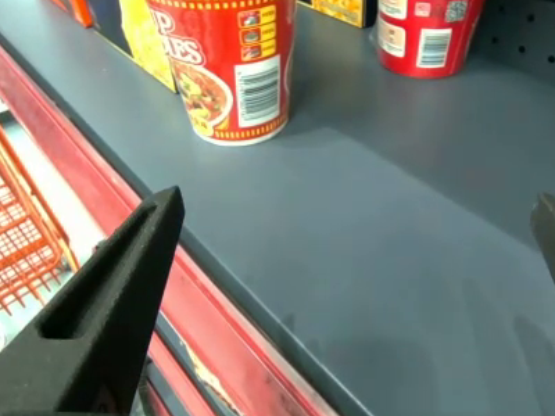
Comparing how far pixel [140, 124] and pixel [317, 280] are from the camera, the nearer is pixel [317, 280].
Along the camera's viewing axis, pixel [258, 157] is 0.261 m out.
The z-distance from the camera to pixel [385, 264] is 0.194 m.
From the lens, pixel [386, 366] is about 0.162 m away.
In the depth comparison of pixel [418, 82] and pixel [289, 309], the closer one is pixel [289, 309].
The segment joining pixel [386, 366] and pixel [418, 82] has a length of 0.214 m.
